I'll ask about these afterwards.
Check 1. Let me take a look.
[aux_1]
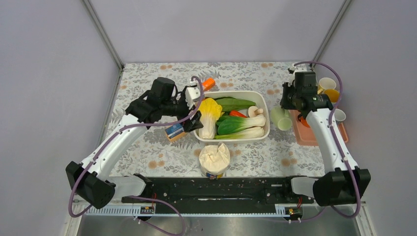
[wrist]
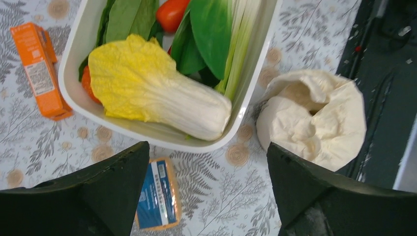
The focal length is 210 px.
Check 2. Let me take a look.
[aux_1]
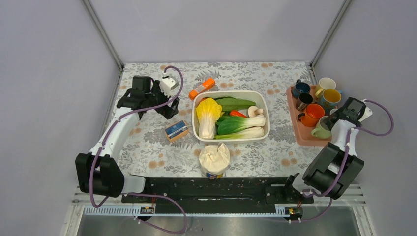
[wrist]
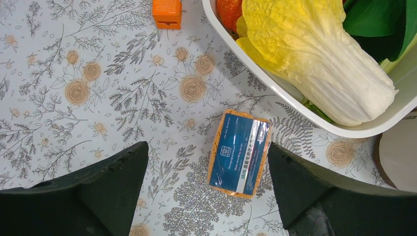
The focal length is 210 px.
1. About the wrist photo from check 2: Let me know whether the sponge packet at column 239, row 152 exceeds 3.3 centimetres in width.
Yes.
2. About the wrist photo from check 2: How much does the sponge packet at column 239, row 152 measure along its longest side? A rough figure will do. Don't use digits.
Eleven centimetres.
